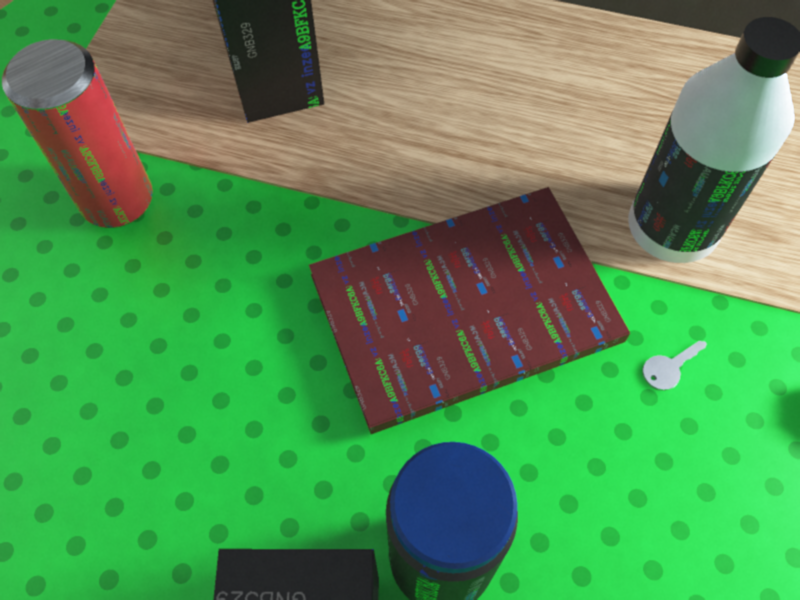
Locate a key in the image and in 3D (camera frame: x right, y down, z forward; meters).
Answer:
(668, 368), at (0.172, 0.044, 0.531)

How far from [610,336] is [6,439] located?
0.384 m

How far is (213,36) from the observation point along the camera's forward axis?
66.6 centimetres

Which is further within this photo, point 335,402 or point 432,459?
point 335,402

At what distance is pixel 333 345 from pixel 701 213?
0.811 ft

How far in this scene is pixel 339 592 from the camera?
0.390 meters

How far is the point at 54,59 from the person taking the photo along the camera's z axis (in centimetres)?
48.1

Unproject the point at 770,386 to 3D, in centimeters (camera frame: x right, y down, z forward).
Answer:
(23.7, 5.5, 52.9)

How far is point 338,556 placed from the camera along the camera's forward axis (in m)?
0.398

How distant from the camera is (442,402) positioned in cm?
50.9

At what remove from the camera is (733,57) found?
44.6 cm

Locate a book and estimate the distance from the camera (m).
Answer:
(464,308), 0.536 m

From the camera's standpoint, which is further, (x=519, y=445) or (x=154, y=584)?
(x=519, y=445)

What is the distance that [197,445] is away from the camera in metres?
0.513

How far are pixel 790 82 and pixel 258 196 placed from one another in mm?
418

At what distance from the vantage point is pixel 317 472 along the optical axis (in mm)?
505

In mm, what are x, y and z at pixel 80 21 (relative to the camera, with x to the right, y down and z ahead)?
(-262, -228, 679)

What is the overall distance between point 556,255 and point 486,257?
0.047 meters

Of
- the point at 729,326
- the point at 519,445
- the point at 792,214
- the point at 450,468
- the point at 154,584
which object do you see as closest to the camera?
the point at 450,468
